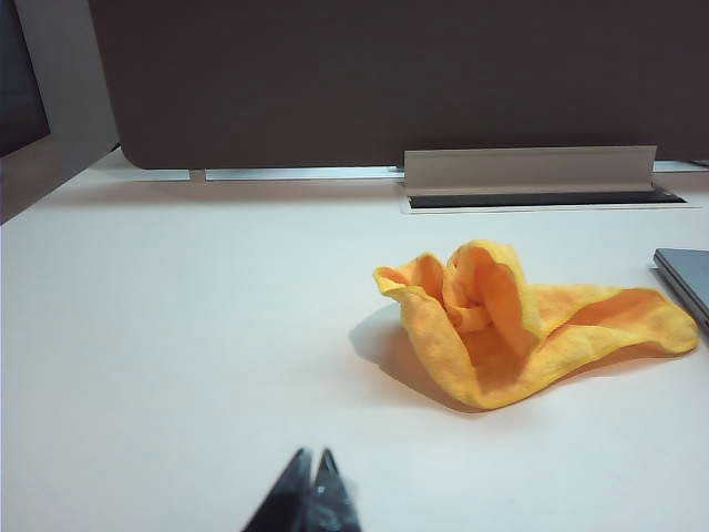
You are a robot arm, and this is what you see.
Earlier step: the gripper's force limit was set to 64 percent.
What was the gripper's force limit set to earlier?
It was set to 64 percent.
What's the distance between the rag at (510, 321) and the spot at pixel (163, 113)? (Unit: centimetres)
61.2 cm.
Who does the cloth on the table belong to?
Can't tell from the photo.
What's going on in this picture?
A crumpled yellow-orange cloth lies on a white tabletop in front of a dark panel, with the tips of a dark gripper at the bottom and part of a flat grey object at the right edge.
